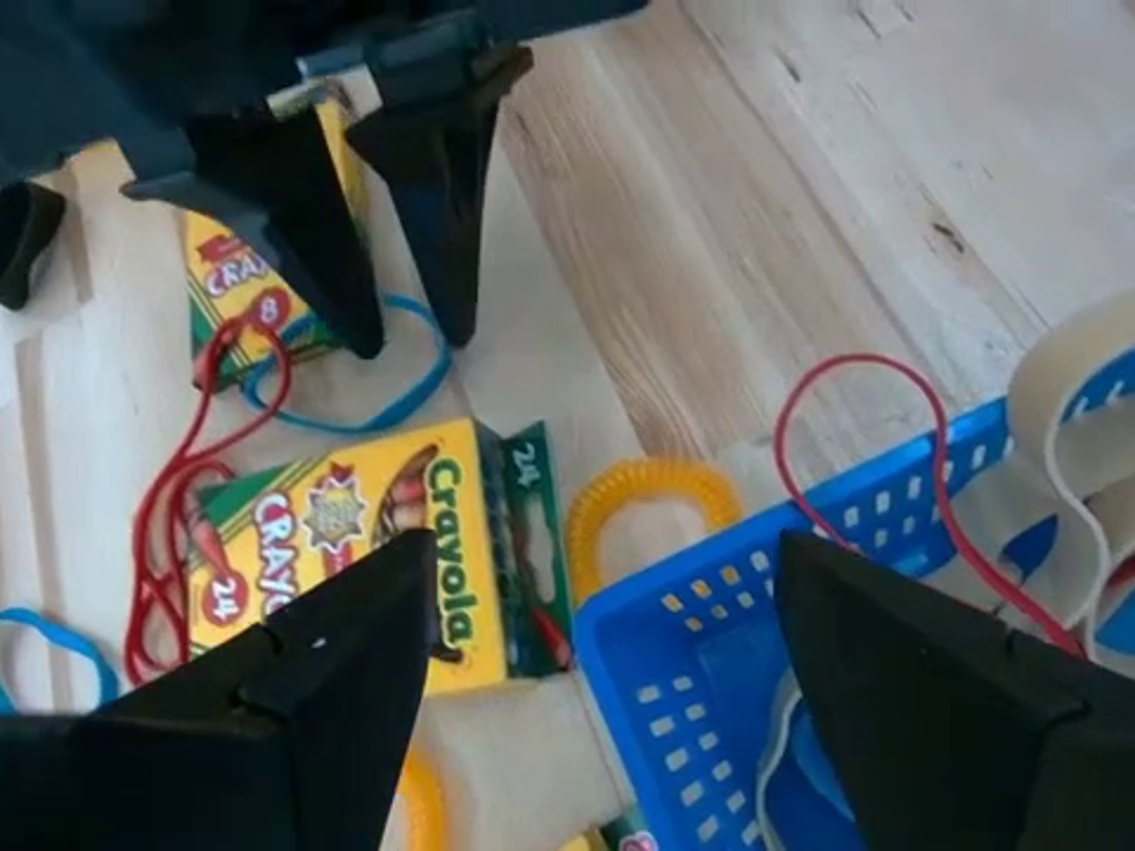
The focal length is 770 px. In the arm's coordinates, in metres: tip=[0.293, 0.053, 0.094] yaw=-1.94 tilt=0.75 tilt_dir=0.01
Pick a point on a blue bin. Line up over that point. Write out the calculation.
Blue bin: pixel (743, 620)
Where the gripper would land: (680, 609)
Offset right in the picture ≈ 0.012 m
Offset up in the picture ≈ 0.000 m
Picture right, in the arm's axes = (cos(yaw), sin(yaw)) = (cos(-1.94), sin(-1.94)) = (-0.361, -0.933)
Picture up, in the arm's axes = (-sin(yaw), cos(yaw)) = (0.933, -0.361)
Move = offset right * picture right + offset up * picture up = 0.012 * (-0.361, -0.933) + 0.000 * (0.933, -0.361) = (-0.004, -0.011) m
New position = tip + move = (0.293, 0.053) + (-0.004, -0.011) = (0.289, 0.042) m
Distance to move = sqrt((-0.004)^2 + (-0.011)^2) = 0.012 m
Already lined up (within 0.02 m)? 0.012 < 0.02, so yes
